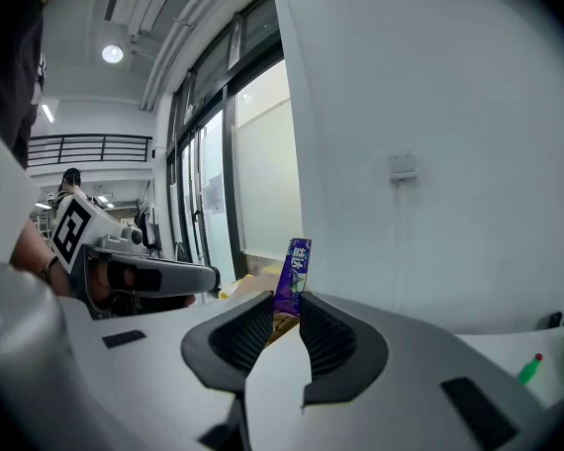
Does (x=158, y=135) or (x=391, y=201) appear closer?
(x=391, y=201)

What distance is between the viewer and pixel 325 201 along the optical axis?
1.811 feet

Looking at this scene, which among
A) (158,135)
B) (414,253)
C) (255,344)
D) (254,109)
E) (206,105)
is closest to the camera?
(255,344)

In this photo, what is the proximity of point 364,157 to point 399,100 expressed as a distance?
9.73 inches

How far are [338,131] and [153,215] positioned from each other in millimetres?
3904

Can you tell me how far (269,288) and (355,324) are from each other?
61.7cm

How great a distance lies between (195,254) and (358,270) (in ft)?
8.50

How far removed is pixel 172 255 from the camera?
3.19 metres

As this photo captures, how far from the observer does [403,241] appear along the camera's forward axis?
41.0 centimetres

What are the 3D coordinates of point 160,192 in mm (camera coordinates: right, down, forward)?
(-2890, -761, 2981)

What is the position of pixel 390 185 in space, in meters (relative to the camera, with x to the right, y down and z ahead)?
(0.353, -0.129, 0.412)

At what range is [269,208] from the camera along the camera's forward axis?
1.21 m

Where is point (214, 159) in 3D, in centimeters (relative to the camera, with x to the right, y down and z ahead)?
(-81.1, -77.5, 161.2)

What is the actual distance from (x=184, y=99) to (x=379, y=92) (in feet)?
13.04

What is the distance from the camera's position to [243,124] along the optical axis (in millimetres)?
1277

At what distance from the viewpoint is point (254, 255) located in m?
1.42

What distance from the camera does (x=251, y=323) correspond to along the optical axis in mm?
84

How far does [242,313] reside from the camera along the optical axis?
0.08 metres

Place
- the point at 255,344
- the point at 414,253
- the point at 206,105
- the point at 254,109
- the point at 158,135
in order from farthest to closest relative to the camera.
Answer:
the point at 158,135
the point at 206,105
the point at 254,109
the point at 414,253
the point at 255,344

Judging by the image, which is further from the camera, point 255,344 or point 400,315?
point 400,315

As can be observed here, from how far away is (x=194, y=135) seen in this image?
1.86 metres

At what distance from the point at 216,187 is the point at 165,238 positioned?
2592 mm

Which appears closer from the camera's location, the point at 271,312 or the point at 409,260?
the point at 271,312
